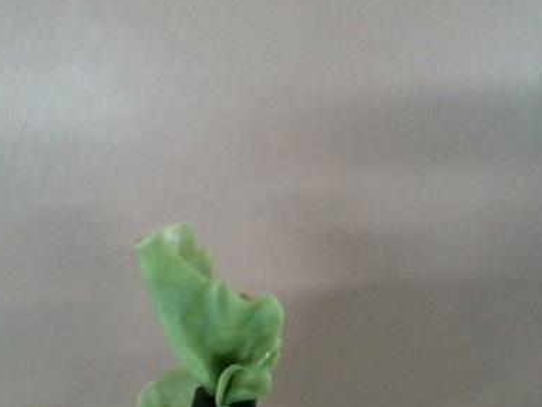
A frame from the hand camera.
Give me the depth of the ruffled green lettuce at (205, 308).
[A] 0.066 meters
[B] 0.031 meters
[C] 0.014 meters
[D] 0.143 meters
D
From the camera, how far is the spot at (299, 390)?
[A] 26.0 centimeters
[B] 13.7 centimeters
A
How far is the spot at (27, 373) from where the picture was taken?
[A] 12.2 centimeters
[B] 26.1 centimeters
B
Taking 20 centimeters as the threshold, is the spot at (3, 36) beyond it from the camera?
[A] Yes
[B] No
A
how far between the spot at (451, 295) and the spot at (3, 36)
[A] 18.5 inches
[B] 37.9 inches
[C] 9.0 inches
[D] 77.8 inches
C
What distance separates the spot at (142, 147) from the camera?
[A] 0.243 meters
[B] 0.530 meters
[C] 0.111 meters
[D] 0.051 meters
A
